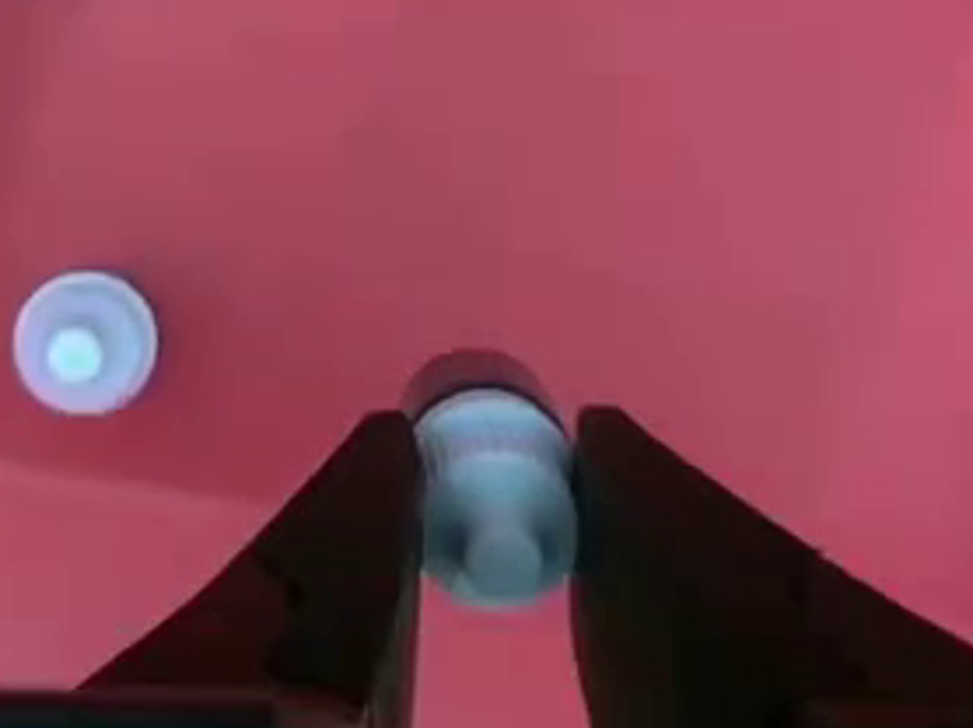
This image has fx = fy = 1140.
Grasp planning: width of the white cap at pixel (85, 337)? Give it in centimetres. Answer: 2.0 cm.
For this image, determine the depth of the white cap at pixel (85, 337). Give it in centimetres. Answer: 16.2 cm.
